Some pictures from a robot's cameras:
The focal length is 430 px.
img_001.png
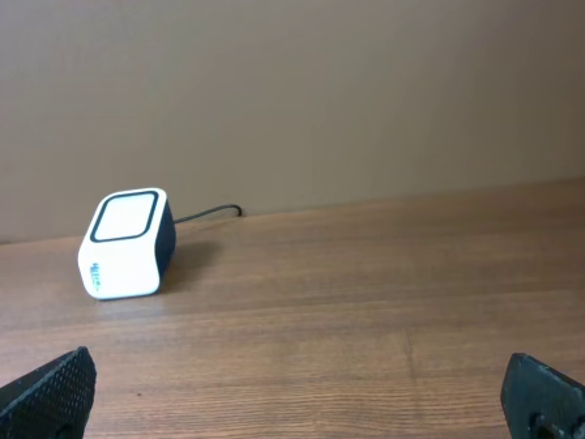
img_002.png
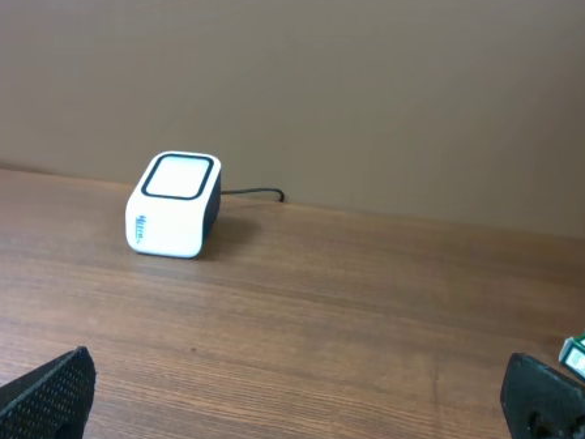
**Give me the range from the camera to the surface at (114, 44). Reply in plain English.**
23.2 in from the camera.

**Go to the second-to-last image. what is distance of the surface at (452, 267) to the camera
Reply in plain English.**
Roughly 17.5 in from the viewpoint.

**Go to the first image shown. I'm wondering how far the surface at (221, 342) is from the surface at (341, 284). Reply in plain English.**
5.4 in or so.

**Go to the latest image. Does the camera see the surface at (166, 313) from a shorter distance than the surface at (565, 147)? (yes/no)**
yes

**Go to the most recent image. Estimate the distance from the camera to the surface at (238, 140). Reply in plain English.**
24.3 in from the camera.

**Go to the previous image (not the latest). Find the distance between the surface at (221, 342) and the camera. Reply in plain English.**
Roughly 15.4 in.

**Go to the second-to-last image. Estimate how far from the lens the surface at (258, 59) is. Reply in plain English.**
The depth is 21.3 in.

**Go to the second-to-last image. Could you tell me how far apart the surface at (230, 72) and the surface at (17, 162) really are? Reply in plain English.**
I'd say 13.8 in.

